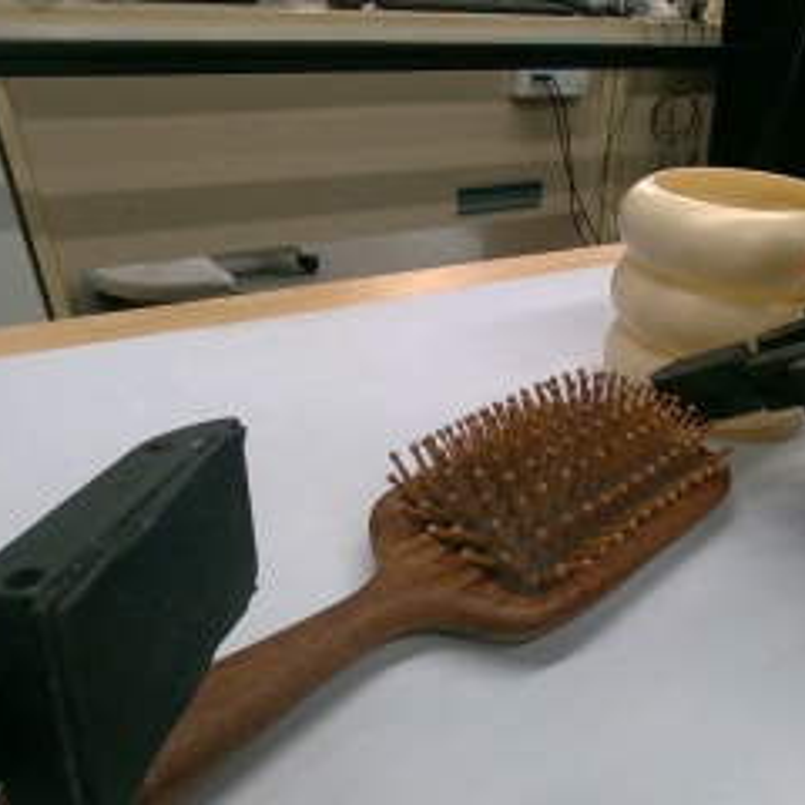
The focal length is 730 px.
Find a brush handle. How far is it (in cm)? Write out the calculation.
Position in the image: (266, 679)
Edge pixels: (245, 647), (289, 710)
Span in pixels = √((289 - 245)² + (710 - 647)²) = 77 px
Real span ≈ 2.0 cm
Depth = focal length · real span / span in pixels = 730 · 2.0 / 77 = 19.0 cm
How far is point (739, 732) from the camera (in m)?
0.19
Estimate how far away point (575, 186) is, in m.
1.68
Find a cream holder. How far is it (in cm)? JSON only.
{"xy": [739, 239], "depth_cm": 27.9}
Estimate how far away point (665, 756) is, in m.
0.18
